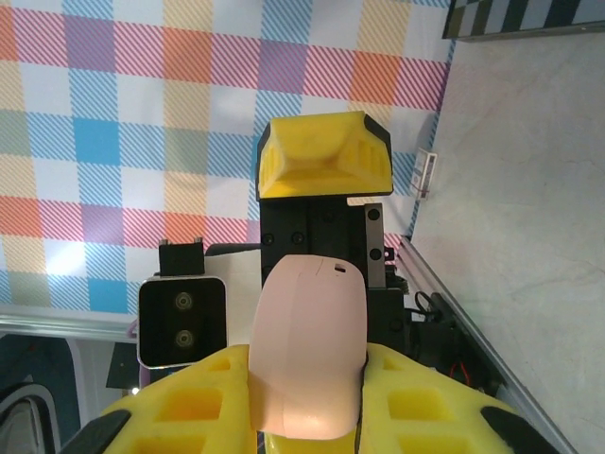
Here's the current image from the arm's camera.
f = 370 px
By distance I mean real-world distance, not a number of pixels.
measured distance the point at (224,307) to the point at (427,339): 39.6 centimetres.
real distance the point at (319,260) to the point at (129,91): 73.2 centimetres.
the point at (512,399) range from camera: 40.3 centimetres.
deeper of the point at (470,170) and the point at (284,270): The point at (470,170).
